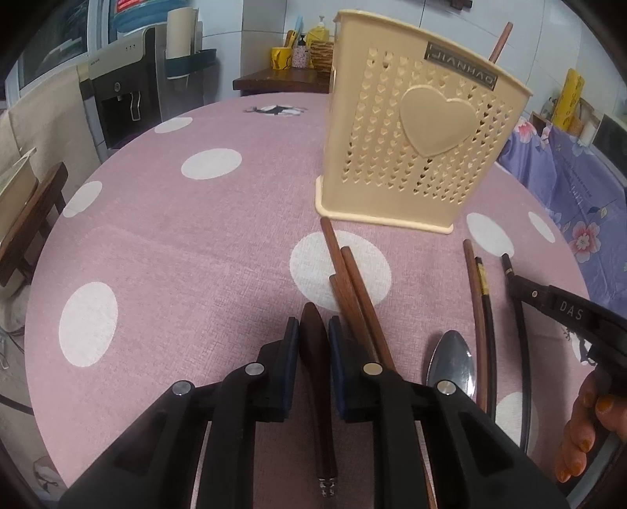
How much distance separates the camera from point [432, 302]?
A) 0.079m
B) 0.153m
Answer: B
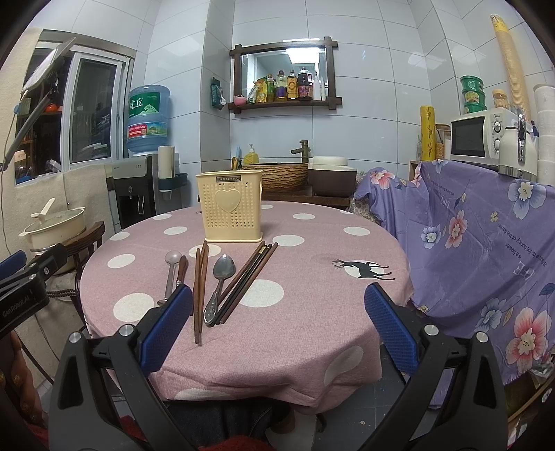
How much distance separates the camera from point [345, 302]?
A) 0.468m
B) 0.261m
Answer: B
